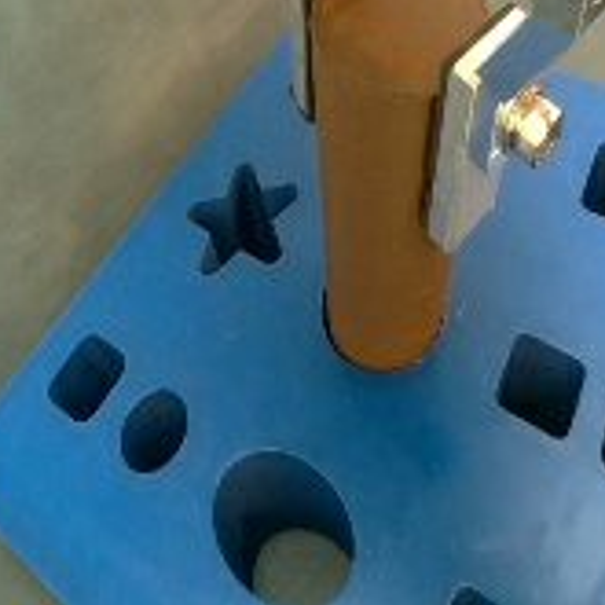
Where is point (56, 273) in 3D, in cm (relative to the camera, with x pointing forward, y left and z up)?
(27.2, 11.2, 1.0)

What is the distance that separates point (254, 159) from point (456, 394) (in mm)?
118

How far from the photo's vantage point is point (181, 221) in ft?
0.777

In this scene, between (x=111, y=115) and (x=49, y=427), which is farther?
(x=111, y=115)

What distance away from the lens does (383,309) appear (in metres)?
0.170

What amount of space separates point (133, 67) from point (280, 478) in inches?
7.17

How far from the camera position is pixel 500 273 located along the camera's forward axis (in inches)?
7.77

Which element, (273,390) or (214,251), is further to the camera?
(214,251)

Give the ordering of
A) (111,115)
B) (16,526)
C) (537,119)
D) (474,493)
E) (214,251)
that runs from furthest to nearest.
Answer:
(111,115) → (214,251) → (16,526) → (474,493) → (537,119)

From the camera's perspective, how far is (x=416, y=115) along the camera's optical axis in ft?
0.400

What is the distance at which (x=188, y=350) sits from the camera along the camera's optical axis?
0.207 meters

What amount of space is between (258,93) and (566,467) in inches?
7.11

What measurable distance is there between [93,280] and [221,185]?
5.8cm

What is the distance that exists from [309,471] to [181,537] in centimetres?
4.0

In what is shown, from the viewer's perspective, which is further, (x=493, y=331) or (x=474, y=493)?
(x=493, y=331)

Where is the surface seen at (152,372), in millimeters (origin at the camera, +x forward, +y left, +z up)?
(205, 52, -18)

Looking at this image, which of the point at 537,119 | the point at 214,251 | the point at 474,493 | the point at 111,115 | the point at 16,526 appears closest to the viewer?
the point at 537,119

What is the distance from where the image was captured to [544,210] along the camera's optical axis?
20.7 centimetres

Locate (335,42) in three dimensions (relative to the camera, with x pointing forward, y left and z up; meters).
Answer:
(0.128, -0.008, 0.044)

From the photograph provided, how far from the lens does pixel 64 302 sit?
10.77 inches

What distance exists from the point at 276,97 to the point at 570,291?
0.146m

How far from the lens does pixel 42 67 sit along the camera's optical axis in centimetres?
27.1

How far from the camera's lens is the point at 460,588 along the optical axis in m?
0.154
